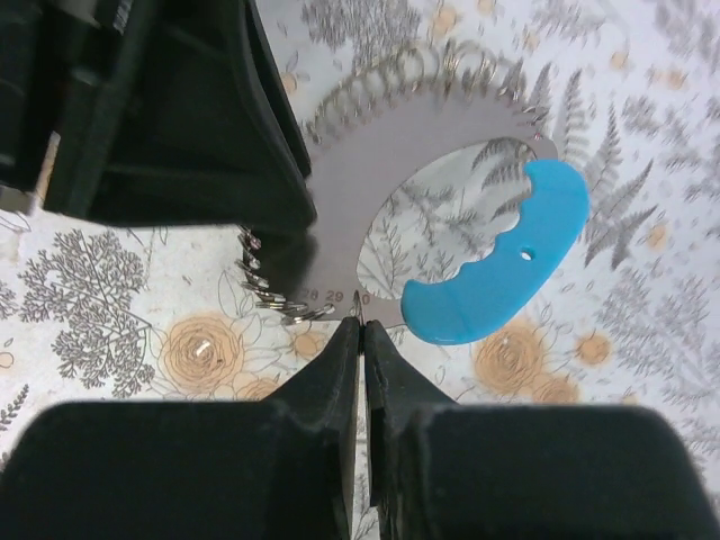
What's the straight distance from the spot at pixel column 494, row 375 over to the spot at pixel column 176, row 109 in cm? Roughly is fine. Just the number. 22
Is the spot at pixel column 176, row 109 nearer to the camera than the spot at pixel column 438, row 308, or the other way round? spot at pixel column 176, row 109
How far are the spot at pixel column 438, row 308 and the spot at pixel column 479, row 281 from each other in cm? Roughly is fine. Just the number. 2
Let me check the distance from the spot at pixel column 356, row 27 to the spot at pixel column 183, row 178. (in cm) Roughly is fine. Just the number. 15
From the camera, how far is the spot at pixel column 681, row 212 in cm? Roughly is fine. Just the number. 27
